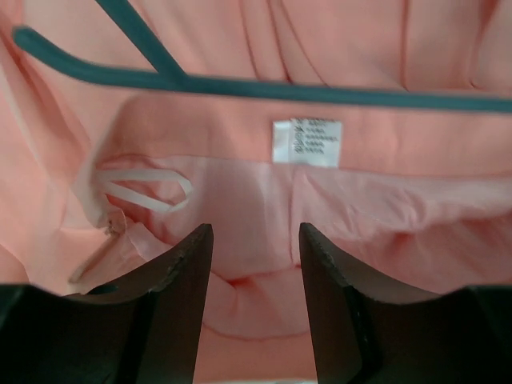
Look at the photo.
Prompt: Suppose the gripper grabbed at its current spot and missed the skirt at pixel 384,48; from the camera's view, was the skirt at pixel 384,48 to the left or right of the miss?
a) right b) left
Response: a) right

Prompt: Facing the camera, which way do I nudge the skirt at pixel 384,48 so it gets nearer the white label at pixel 306,142, my right or left?
a) right b) left
Response: a) right

